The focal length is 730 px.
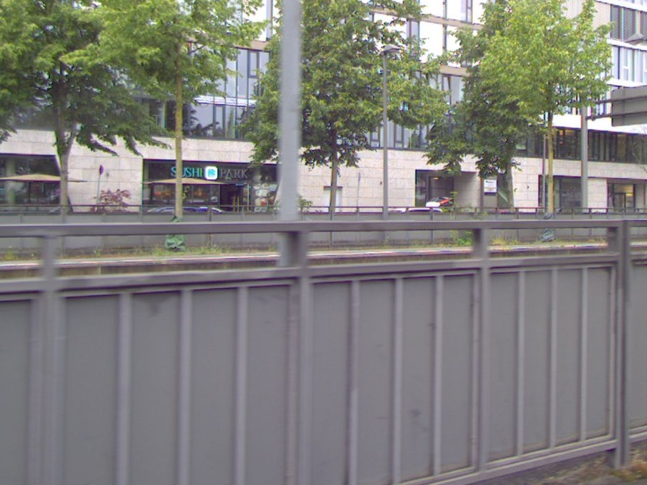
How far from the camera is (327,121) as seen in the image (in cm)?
2704

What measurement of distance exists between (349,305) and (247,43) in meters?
7.23

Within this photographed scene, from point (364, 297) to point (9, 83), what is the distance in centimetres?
1726

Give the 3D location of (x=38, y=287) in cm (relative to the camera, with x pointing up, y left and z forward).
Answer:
(-59, 397, 1046)

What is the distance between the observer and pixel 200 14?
579 inches

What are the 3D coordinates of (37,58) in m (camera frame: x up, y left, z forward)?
(5.16, 8.32, 21.30)

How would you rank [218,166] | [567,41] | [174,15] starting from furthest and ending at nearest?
[218,166], [567,41], [174,15]

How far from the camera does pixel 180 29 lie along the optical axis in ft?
46.7

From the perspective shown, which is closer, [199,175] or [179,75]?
[179,75]

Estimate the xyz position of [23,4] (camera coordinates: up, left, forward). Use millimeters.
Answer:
(7330, 9591, 23287)

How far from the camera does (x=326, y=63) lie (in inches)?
1071

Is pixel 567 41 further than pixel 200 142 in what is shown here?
No

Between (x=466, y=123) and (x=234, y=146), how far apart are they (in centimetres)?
1320

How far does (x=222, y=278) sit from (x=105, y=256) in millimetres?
1925

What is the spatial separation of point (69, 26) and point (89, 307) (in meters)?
16.0

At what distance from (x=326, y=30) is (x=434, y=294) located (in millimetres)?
18257

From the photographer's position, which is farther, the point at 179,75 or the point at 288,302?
the point at 179,75

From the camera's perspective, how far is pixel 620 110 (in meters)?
34.8

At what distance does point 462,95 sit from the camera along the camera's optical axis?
118ft

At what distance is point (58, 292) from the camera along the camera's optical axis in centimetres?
1033

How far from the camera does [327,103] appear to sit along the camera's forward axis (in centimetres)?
2663

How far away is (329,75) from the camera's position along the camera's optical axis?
29033 mm

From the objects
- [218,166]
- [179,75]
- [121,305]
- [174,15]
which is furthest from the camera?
[218,166]
